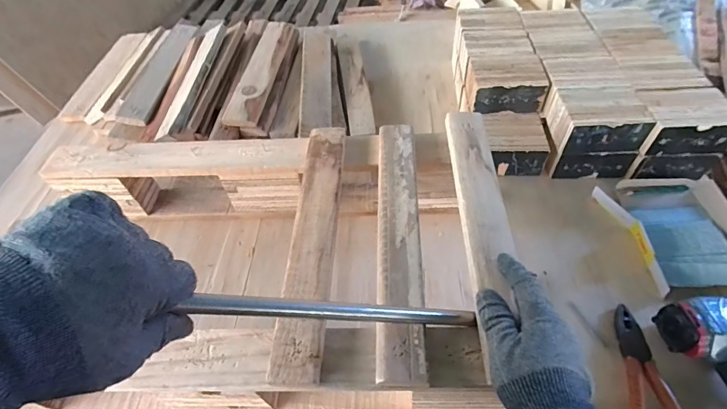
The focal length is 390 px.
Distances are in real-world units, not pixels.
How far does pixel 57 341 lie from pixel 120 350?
0.033 metres

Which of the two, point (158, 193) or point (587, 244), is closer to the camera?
point (587, 244)

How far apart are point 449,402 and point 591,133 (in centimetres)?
43.8

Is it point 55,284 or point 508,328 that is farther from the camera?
point 508,328

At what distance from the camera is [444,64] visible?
0.903 meters

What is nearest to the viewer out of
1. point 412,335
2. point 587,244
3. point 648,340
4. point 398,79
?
point 412,335

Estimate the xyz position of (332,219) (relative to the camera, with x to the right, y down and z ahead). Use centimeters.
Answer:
(-3.7, 1.8, 47.6)

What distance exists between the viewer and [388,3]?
5.368 feet

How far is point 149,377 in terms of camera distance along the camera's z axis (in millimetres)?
396

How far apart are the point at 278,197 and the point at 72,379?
1.351 feet

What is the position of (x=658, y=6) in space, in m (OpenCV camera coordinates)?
(0.865, -0.582, 1.144)

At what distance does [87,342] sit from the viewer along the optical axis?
0.703 feet

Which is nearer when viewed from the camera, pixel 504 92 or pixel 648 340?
pixel 648 340

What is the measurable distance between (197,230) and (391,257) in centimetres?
36.7

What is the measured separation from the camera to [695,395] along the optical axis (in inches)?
17.75

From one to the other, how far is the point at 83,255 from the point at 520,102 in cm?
65.5

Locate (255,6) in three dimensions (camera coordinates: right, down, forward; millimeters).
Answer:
(-643, -1184, 2338)

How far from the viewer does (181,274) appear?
0.867 ft

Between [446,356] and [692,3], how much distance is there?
1.392 m

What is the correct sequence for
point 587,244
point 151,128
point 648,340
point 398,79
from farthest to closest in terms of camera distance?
point 398,79 → point 151,128 → point 587,244 → point 648,340

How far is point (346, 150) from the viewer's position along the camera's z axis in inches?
22.63

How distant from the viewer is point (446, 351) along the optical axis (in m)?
0.388

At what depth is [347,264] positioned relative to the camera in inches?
23.13
